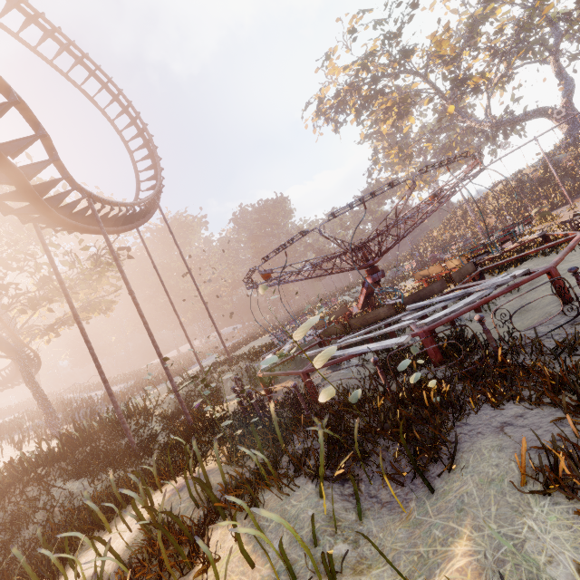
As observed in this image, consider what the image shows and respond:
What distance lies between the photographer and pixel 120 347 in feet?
206

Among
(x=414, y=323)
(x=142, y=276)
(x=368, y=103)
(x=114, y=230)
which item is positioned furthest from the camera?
(x=142, y=276)

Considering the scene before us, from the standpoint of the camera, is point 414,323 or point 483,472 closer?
point 483,472

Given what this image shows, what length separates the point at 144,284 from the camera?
6003 cm

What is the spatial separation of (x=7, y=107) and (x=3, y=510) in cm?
1040

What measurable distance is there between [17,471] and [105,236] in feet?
28.6

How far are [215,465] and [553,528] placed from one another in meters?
6.71

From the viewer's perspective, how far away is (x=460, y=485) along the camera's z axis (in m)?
3.30

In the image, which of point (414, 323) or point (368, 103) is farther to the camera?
point (368, 103)

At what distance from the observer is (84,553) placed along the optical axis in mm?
5840

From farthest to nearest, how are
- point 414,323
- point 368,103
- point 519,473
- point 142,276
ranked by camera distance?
point 142,276, point 368,103, point 414,323, point 519,473

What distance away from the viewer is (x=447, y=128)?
52281mm

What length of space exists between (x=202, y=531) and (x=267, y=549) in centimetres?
111

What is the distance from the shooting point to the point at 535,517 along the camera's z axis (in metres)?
2.53

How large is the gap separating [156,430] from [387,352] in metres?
9.57

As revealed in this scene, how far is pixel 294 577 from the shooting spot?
303cm

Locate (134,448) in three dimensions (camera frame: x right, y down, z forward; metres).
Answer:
(-5.59, 5.69, 10.43)

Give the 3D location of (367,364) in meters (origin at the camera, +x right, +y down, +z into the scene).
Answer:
(2.37, 2.28, 8.86)

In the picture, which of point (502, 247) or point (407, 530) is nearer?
point (407, 530)

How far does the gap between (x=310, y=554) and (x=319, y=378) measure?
638cm

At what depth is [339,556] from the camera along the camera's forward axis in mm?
3248

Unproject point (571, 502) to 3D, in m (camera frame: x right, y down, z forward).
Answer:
(2.42, 1.82, 2.49)

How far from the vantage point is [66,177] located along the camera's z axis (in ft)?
29.9
